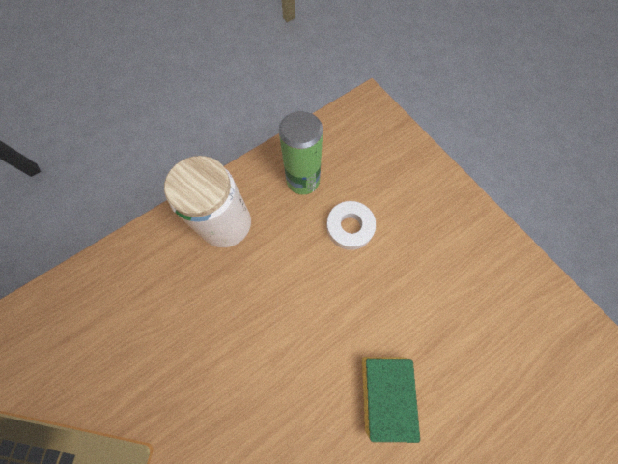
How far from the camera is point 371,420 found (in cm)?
35.9

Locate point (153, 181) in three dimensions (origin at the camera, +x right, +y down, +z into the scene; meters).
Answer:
(-0.741, -0.241, 1.490)

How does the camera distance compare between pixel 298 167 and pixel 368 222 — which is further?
pixel 368 222

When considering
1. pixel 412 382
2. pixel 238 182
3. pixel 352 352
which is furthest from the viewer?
pixel 238 182

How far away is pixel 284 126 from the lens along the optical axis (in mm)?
372

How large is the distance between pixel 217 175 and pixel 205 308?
0.194 m

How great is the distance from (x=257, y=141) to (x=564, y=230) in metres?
1.476

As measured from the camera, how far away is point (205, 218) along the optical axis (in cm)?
35.5

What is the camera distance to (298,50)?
1.747 m

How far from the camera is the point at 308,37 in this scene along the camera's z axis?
1779 mm

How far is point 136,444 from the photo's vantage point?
37.5cm

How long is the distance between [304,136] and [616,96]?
2.139 m

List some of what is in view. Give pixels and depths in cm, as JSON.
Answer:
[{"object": "jar", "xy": [208, 200], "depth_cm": 34.3}, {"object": "can", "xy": [301, 151], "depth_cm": 37.2}, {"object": "sponge", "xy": [390, 399], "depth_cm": 36.6}]

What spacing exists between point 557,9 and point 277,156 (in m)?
2.336

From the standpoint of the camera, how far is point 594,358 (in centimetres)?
41.3

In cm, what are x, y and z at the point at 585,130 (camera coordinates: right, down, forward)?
(138.6, -50.6, 157.1)

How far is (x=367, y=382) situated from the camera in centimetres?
37.2

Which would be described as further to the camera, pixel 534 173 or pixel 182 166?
pixel 534 173
